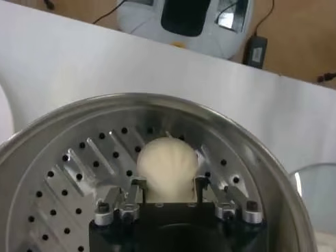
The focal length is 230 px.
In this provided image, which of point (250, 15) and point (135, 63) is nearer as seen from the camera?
point (135, 63)

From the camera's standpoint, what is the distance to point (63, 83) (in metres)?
0.373

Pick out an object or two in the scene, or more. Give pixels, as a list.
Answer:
- baozi [166, 168]

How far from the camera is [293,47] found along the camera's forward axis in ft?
4.020

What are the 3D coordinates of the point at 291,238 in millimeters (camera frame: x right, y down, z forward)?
(113, 103, 206)

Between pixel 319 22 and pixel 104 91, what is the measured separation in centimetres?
135.7

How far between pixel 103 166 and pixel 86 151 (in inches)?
0.95

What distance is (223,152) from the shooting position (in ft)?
0.819

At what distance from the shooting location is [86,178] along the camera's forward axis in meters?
0.241

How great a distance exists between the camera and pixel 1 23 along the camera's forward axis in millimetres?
364

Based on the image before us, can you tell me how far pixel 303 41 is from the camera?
1.232 m

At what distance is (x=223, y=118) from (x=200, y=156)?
85 mm

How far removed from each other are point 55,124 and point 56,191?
0.097 m

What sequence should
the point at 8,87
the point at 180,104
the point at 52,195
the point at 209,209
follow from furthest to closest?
the point at 8,87
the point at 52,195
the point at 180,104
the point at 209,209

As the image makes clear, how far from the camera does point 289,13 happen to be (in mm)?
1225

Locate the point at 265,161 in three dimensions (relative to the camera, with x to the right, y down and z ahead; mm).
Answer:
(79, 29, 184)

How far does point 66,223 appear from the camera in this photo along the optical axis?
0.787 feet

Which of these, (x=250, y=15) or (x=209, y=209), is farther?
(x=250, y=15)
